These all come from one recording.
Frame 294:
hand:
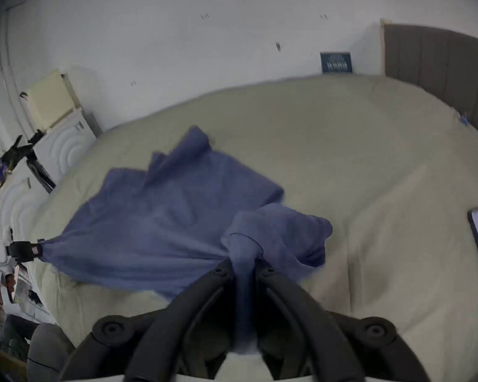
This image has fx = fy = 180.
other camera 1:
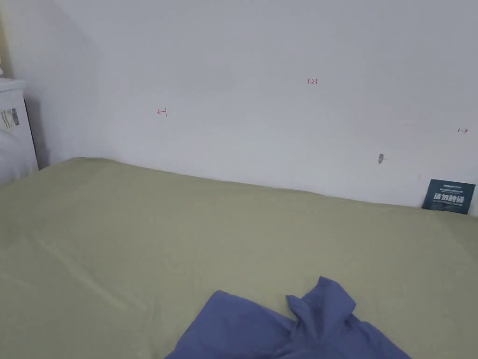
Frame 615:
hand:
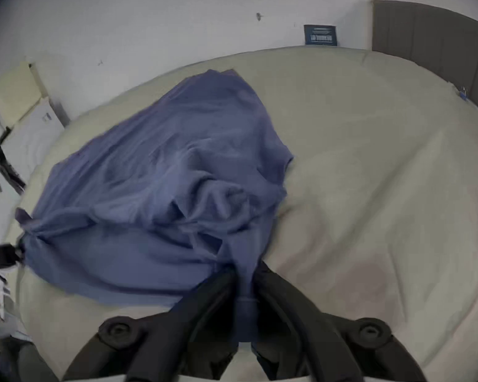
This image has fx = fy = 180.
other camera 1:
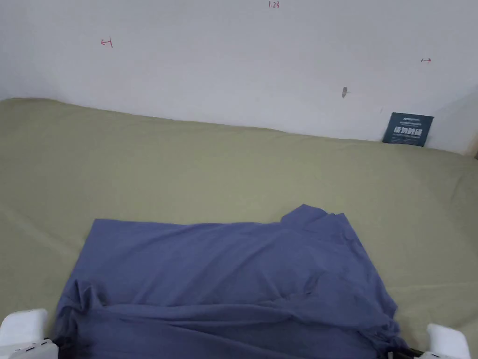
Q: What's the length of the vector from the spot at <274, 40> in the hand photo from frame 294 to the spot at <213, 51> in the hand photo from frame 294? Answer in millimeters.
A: 341 millimeters
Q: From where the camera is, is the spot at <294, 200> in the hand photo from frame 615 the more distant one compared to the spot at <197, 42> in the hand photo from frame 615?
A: no
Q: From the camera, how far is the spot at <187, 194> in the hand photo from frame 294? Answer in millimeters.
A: 283 millimeters
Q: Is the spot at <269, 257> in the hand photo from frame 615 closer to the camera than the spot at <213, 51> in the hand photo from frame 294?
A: yes
